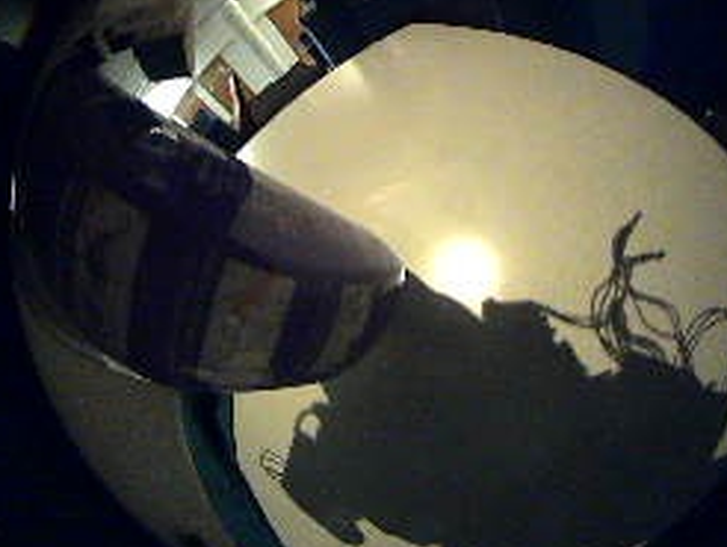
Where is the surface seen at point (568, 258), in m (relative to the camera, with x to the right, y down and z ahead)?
(0.099, -0.002, 0.079)

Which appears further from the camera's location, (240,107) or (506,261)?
(240,107)

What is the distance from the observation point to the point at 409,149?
162 mm

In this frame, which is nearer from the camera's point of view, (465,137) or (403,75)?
(465,137)

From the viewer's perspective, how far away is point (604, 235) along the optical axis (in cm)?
6.8

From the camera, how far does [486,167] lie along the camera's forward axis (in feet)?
0.386

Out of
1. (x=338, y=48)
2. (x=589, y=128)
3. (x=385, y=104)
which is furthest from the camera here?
(x=338, y=48)

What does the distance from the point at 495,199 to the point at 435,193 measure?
0.040m

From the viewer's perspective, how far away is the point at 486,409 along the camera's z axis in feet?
0.285

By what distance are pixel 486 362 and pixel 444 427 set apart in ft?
0.128

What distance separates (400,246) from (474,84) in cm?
18.1

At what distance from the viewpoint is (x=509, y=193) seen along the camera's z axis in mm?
105

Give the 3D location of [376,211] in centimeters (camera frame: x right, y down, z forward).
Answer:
(0.9, -4.6, 15.9)

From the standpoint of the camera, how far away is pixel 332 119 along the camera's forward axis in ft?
0.863

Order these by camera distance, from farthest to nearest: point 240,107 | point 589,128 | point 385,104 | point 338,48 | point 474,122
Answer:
1. point 240,107
2. point 338,48
3. point 385,104
4. point 474,122
5. point 589,128

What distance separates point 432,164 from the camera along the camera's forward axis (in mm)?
143

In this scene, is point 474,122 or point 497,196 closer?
point 497,196

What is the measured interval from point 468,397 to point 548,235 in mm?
92

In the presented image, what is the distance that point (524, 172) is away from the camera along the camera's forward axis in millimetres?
101

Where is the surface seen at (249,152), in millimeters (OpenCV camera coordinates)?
(-276, -260, 443)

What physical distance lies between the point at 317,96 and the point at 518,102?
15.27 inches

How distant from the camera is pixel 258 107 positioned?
3.560 meters

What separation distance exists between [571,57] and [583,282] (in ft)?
0.796
